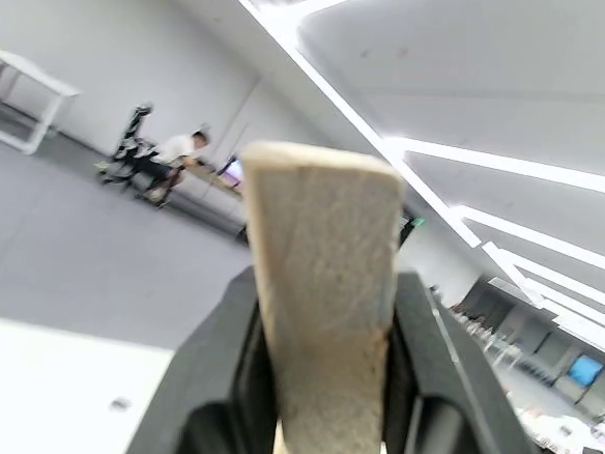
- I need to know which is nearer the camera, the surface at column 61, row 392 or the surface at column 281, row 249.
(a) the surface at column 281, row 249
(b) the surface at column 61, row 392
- a
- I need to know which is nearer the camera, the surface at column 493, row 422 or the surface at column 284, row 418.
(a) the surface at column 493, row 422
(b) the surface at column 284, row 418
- a
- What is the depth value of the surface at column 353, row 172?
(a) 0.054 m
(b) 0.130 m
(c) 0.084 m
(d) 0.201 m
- a
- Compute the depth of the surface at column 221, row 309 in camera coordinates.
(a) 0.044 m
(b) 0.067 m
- b
